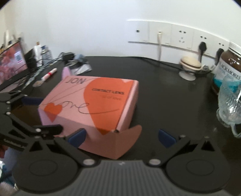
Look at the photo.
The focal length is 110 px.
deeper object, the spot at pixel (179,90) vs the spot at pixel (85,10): the spot at pixel (85,10)
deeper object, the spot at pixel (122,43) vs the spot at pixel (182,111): the spot at pixel (122,43)
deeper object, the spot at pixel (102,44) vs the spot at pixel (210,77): the spot at pixel (102,44)
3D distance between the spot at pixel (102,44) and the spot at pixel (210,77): 472 millimetres
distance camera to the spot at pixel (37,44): 563 millimetres
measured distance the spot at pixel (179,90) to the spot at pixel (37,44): 918 millimetres
